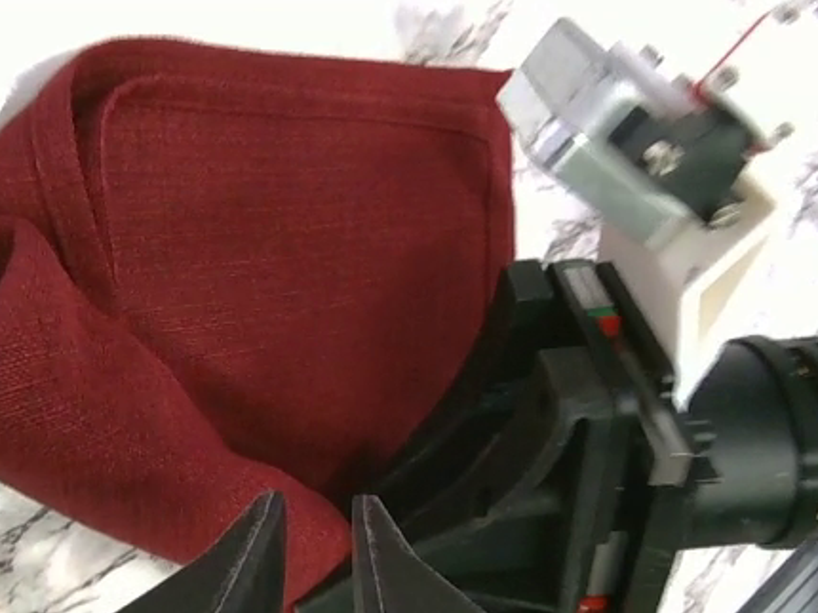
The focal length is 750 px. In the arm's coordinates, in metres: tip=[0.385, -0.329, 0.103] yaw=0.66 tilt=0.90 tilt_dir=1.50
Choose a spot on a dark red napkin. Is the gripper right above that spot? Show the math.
Dark red napkin: at (198, 288)
Going straight down, the gripper lands at: (181, 448)
Error right in the picture ≈ 0.018 m
Error up in the picture ≈ 0.038 m
Picture right, in the arm's axes = (cos(yaw), sin(yaw)) = (cos(0.66), sin(0.66)) = (0.790, 0.613)
Picture up, in the arm's axes = (-sin(yaw), cos(yaw)) = (-0.613, 0.790)
Move = error right × picture right + error up × picture up = 0.018 × (0.790, 0.613) + 0.038 × (-0.613, 0.790) = (-0.009, 0.041) m
Goal = tip + move = (0.385, -0.329) + (-0.009, 0.041) = (0.376, -0.288) m
Length of the move = √((-0.009)² + 0.041²) = 0.042 m
Lined up (within 0.02 m)? 0.042 ≥ 0.02, so no
